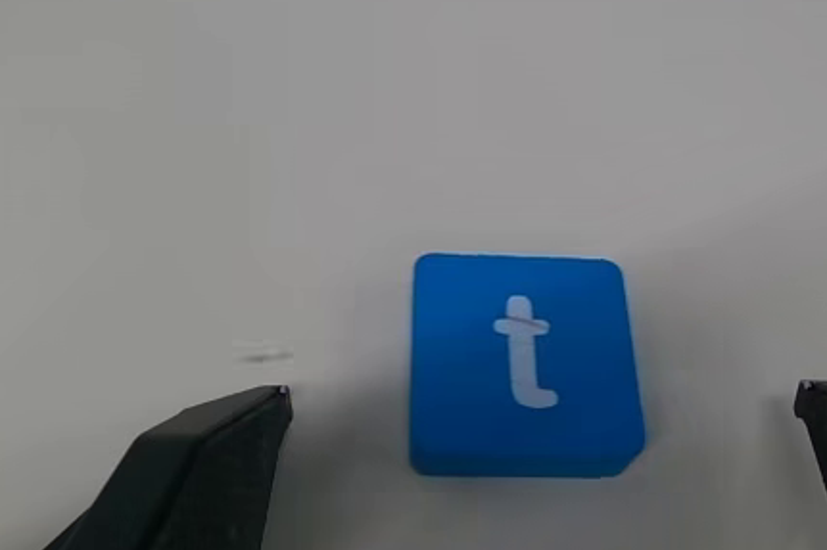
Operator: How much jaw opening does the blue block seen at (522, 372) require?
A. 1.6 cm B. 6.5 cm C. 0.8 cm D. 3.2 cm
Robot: D
